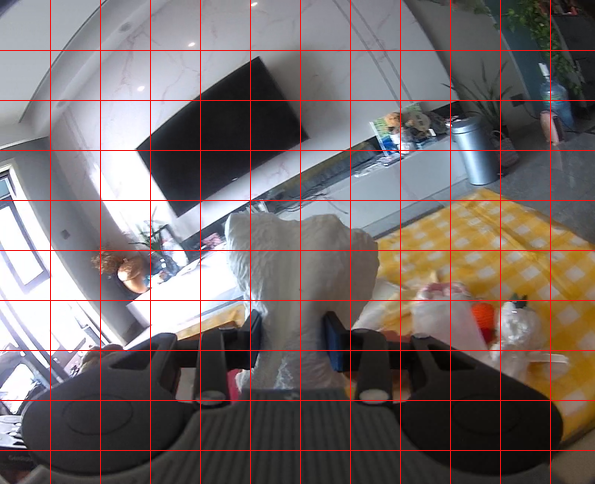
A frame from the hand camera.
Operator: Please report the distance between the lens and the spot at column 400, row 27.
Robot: 1444 millimetres
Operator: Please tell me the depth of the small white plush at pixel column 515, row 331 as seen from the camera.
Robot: 226 millimetres
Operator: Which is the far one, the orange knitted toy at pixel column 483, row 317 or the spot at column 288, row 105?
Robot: the spot at column 288, row 105
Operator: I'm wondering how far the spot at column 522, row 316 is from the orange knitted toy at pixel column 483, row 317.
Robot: 61 millimetres
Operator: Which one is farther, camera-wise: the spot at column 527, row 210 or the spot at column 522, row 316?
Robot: the spot at column 527, row 210
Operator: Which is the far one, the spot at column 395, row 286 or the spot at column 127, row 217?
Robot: the spot at column 127, row 217
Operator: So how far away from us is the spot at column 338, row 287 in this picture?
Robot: 137 millimetres
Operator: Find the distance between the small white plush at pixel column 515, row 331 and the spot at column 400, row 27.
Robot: 2180 millimetres
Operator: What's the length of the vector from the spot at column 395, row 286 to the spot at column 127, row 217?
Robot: 2557 millimetres
